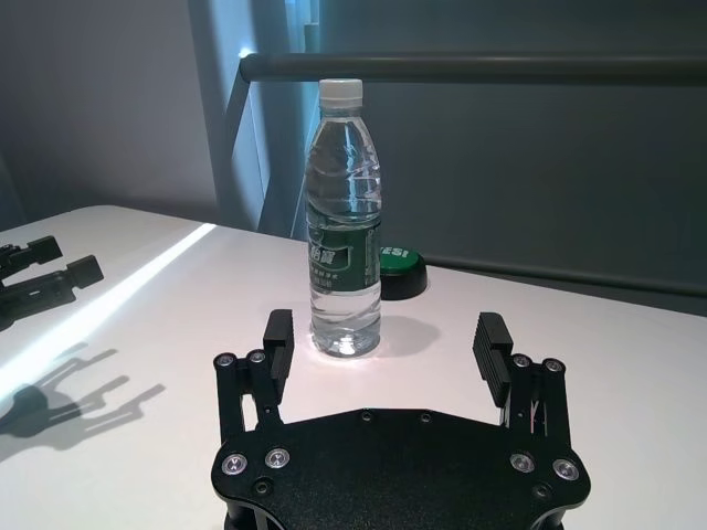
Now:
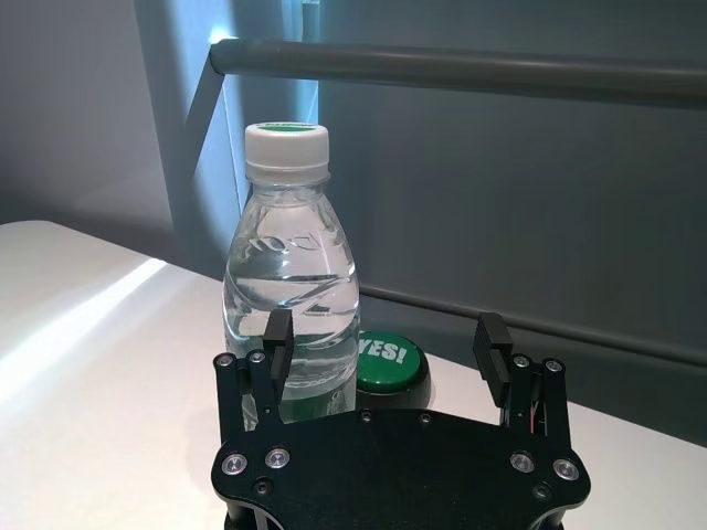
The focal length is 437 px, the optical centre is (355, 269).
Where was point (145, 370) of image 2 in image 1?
[223, 282]
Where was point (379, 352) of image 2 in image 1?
[390, 252]
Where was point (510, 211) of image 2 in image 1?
[486, 184]
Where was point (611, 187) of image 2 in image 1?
[565, 157]
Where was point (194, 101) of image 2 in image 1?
[230, 103]
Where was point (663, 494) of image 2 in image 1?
[579, 322]
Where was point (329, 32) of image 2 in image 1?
[328, 46]
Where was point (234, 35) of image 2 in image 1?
[256, 51]
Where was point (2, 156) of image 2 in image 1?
[73, 156]
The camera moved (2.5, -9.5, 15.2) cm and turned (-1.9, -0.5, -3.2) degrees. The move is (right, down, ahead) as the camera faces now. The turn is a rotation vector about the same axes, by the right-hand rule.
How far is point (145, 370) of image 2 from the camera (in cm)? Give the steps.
Same point in image 1: (223, 282)
Lens distortion: small
Corrected for the turn = (223, 282) rotated by (1.9, 0.5, 3.2) degrees = (227, 260)
Disparity in y = 260 − 370 = -110 px
Pixels from centre = 260 − 269 = -9 px
Depth = (focal length × move down − pixels from centre × move ahead) / disparity = (437 × (-9.5) − (-9) × 15.2) / (-110) = (-4151.5 − (-136.8)) / (-110) = -4014.7 / (-110) = 36.5 cm
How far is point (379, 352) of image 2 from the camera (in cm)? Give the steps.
Same point in image 1: (390, 252)
Lens distortion: small
Corrected for the turn = (390, 252) rotated by (1.9, 0.5, 3.2) degrees = (395, 240)
Disparity in y = 240 − 352 = -112 px
Pixels from centre = 240 − 269 = -29 px
Depth = (focal length × move down − pixels from centre × move ahead) / disparity = (437 × (-9.5) − (-29) × 15.2) / (-112) = (-4151.5 − (-440.8)) / (-112) = -3710.7 / (-112) = 33.1 cm
